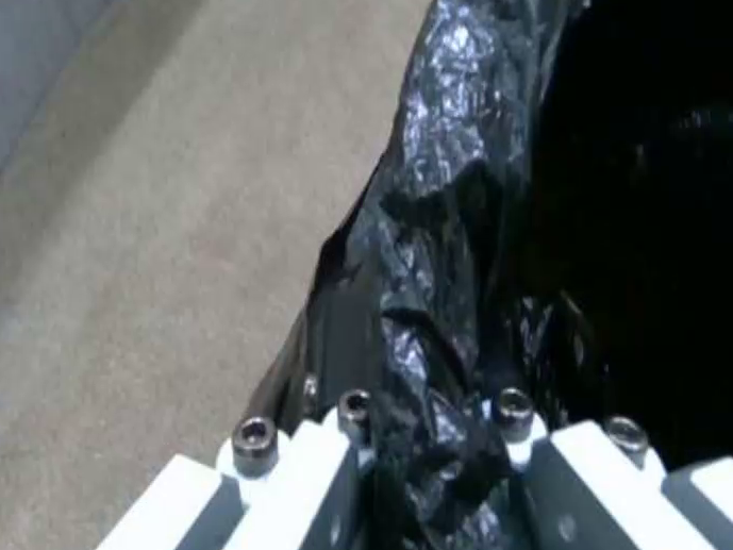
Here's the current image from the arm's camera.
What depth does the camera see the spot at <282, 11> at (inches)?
Somewhere near 27.0 inches.
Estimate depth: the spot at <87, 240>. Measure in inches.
Its depth is about 20.2 inches.
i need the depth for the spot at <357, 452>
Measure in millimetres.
Roughly 92 millimetres.
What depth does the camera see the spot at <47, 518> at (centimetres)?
That's 40.2 centimetres.
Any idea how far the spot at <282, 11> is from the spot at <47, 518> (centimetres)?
My estimate is 51.9 centimetres.
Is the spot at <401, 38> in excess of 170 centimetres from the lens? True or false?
False.
